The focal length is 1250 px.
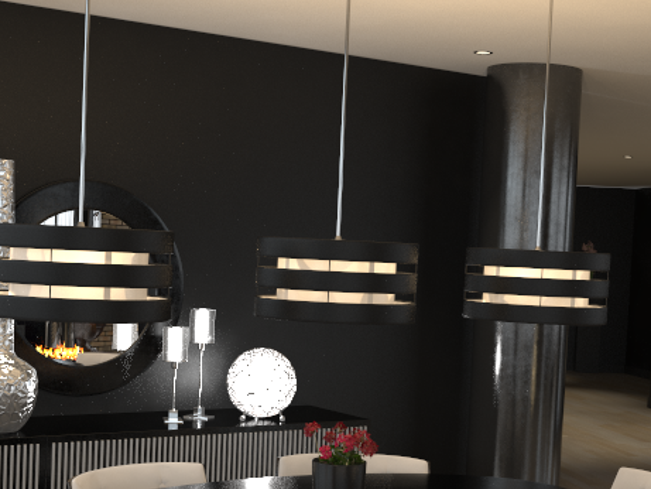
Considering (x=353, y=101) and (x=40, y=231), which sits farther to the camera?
(x=353, y=101)

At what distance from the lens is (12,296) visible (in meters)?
3.43

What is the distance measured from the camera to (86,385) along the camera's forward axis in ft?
20.4

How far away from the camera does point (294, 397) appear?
22.7ft

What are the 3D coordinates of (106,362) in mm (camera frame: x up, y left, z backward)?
(-594, 1096, -6268)

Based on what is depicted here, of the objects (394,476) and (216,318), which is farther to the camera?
(216,318)

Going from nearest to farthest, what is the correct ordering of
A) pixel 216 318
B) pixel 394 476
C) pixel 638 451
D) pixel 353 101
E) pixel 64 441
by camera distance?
pixel 394 476 → pixel 64 441 → pixel 216 318 → pixel 353 101 → pixel 638 451

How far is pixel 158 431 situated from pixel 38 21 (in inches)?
80.1

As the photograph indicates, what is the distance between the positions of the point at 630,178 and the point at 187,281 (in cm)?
1086

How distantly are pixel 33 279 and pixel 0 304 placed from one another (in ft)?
0.44

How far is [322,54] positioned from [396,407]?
2080 mm

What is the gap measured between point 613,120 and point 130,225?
472 centimetres

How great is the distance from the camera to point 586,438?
1137 centimetres

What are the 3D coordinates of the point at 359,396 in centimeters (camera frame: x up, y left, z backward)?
(-88, -20, -716)

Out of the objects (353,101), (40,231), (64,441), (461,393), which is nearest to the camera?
(40,231)

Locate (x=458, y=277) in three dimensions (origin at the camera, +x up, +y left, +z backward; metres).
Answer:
(-0.20, -0.81, -7.54)

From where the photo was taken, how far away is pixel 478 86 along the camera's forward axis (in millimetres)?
7588

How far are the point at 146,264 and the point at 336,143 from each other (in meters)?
3.63

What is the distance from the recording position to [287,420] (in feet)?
20.7

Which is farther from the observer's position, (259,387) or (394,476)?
(259,387)

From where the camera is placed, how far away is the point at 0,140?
19.6ft

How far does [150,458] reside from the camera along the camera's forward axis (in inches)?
228

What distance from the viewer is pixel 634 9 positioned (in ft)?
17.7
